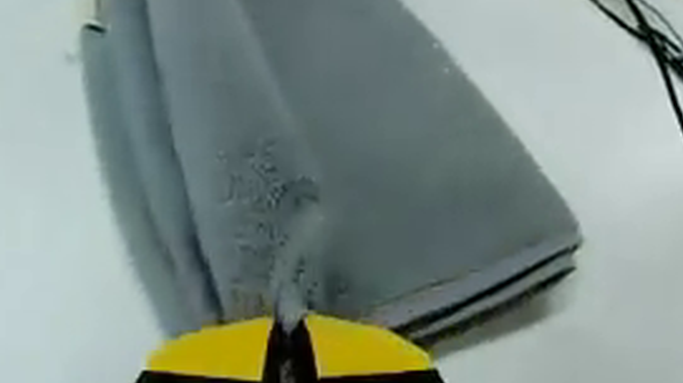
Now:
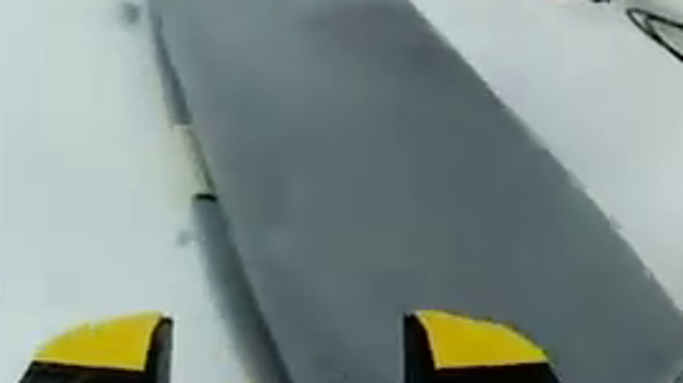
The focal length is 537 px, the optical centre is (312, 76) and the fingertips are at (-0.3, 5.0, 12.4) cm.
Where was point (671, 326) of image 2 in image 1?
[555, 214]
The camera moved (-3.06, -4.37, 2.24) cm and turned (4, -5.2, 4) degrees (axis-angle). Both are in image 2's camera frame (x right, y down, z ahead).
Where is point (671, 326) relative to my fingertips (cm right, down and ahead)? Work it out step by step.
Match in image 1: (555, 214)
Lens distortion: too large to triangulate
Depth ≈ 18.0 cm
Right of the camera ≈ 16.1 cm
Down from the camera ≈ 11.2 cm
Offset = (right, down, depth) - fingertips = (16.1, 11.2, 18.0) - (-0.3, 5.0, 12.4) = (16.4, 6.2, 5.6) cm
Between the fingers? no
